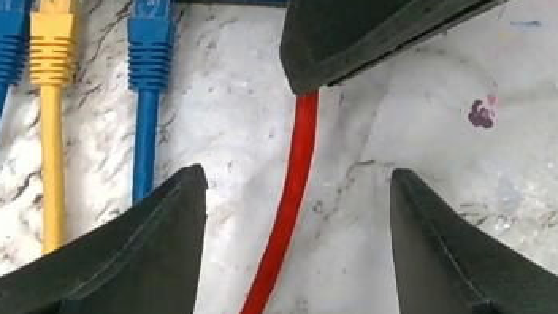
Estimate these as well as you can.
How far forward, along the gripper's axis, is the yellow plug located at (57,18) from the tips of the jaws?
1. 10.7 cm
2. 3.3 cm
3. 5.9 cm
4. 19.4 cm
3. 5.9 cm
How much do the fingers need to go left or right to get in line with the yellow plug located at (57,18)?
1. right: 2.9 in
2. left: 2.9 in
2. left: 2.9 in
